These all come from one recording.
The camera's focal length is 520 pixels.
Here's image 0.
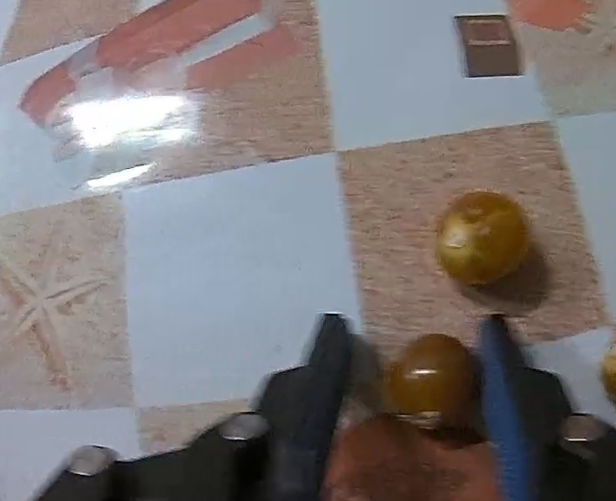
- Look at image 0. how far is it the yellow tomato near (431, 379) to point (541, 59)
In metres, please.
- The vector from the yellow tomato near (431, 379) to point (541, 59) has a length of 0.108 m.
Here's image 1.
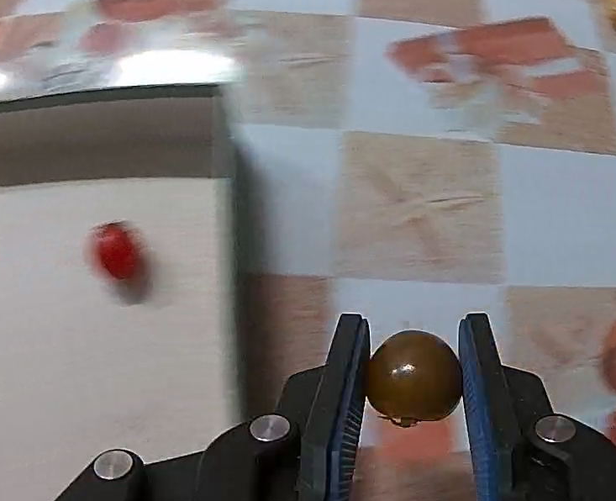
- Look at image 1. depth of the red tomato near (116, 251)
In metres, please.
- The red tomato near (116, 251) is at a depth of 0.183 m.
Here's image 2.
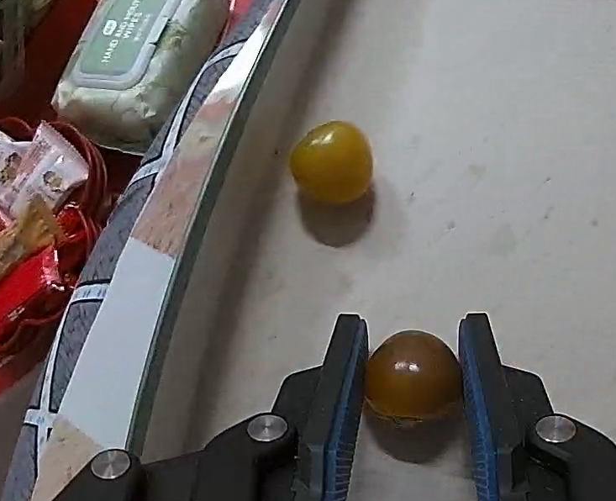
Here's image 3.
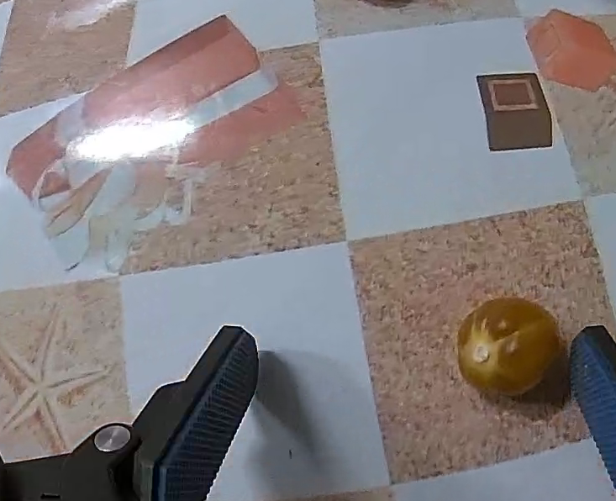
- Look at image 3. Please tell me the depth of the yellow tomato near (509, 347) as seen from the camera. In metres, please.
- The picture puts the yellow tomato near (509, 347) at a depth of 0.104 m.
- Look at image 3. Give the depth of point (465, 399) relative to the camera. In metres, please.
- Looking through the camera, point (465, 399) is about 0.121 m away.
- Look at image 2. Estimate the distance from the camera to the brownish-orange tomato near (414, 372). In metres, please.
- The brownish-orange tomato near (414, 372) is at a depth of 0.111 m.
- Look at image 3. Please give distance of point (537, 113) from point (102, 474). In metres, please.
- In the real scene, point (537, 113) and point (102, 474) are separated by 0.140 m, point to point.
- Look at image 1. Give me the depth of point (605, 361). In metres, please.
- The camera sees point (605, 361) at a depth of 0.181 m.
